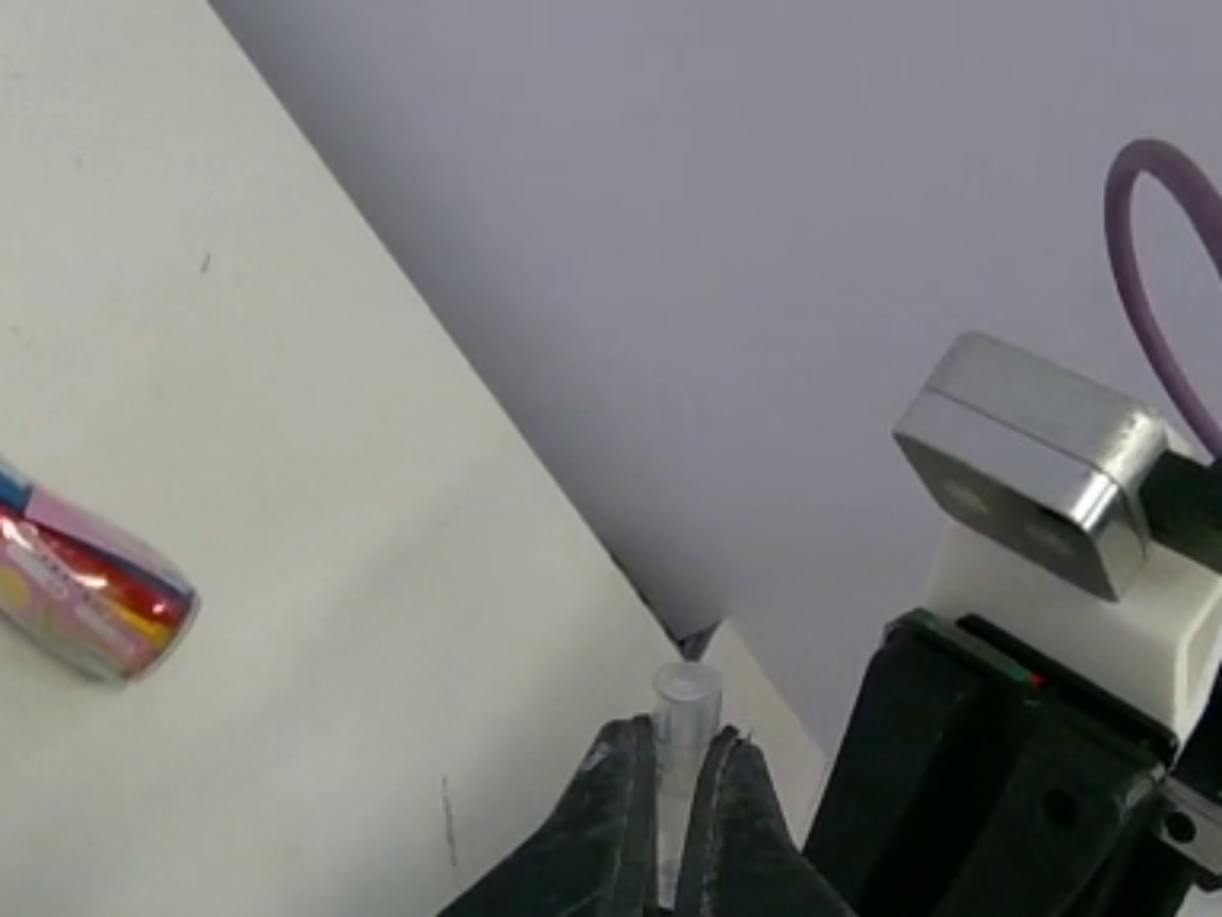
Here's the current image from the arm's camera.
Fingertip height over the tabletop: 34.1 centimetres
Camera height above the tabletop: 42.6 centimetres
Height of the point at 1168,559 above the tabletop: 38.0 centimetres
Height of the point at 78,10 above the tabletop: 0.0 centimetres
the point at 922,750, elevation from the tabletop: 32.8 centimetres
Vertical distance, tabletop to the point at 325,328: 0.0 centimetres
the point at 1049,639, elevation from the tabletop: 35.3 centimetres
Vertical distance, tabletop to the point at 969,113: 29.7 centimetres
